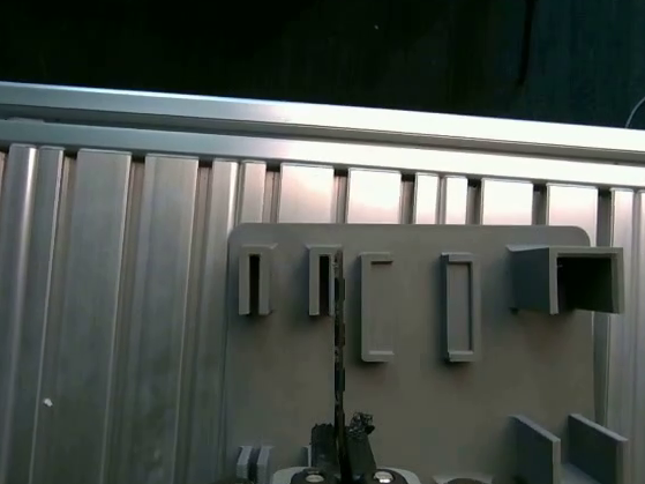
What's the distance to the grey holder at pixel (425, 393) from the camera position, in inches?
About 10.1in

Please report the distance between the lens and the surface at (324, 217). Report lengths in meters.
About 0.263m

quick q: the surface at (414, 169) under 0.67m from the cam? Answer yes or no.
Yes

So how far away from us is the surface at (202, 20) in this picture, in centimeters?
About 107.7cm

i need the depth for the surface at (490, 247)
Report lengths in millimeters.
About 264mm

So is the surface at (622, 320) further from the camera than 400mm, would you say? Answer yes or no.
No

